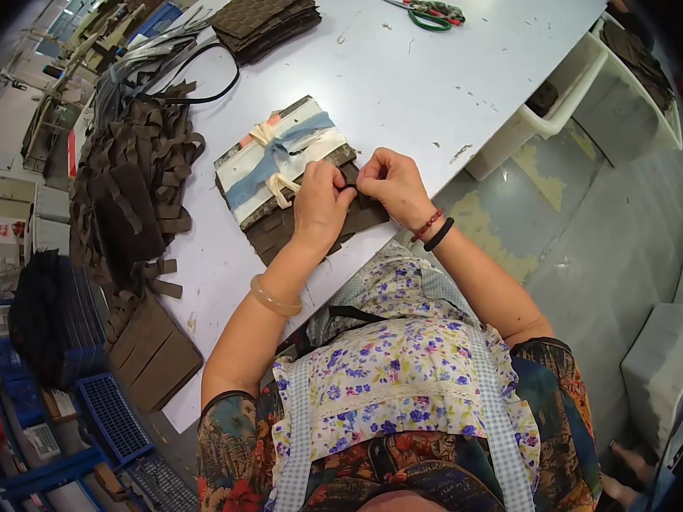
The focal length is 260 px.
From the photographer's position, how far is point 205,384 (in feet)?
0.864

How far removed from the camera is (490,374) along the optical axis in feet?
0.659

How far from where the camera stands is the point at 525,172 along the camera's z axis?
96.7 centimetres

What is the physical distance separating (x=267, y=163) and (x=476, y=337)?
1.163ft

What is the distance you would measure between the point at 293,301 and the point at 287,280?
0.030 metres

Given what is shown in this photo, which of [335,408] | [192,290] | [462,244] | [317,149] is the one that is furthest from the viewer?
[192,290]

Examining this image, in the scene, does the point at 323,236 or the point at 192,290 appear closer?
the point at 323,236

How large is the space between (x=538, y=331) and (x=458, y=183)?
85.8 centimetres

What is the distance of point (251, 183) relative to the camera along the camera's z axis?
14.23 inches

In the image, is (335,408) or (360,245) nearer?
(335,408)

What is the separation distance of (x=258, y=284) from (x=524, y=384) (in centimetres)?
30.2

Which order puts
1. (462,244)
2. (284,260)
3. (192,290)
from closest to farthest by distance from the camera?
1. (462,244)
2. (284,260)
3. (192,290)

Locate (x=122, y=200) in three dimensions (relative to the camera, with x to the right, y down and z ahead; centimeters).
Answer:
(-38.0, -10.6, 33.4)

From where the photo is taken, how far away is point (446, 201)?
39.58 inches

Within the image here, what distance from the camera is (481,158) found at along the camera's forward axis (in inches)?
31.10

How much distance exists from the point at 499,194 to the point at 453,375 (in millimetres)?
1066

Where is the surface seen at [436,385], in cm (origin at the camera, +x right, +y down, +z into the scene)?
(8.2, 10.9, 19.2)

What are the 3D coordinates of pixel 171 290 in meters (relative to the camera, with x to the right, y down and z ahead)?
(-0.321, 0.061, 0.419)

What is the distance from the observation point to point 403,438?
6.68 inches

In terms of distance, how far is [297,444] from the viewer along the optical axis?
0.191 m

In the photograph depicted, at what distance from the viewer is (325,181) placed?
0.981 ft

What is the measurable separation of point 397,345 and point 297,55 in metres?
0.526

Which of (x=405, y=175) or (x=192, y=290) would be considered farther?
(x=192, y=290)
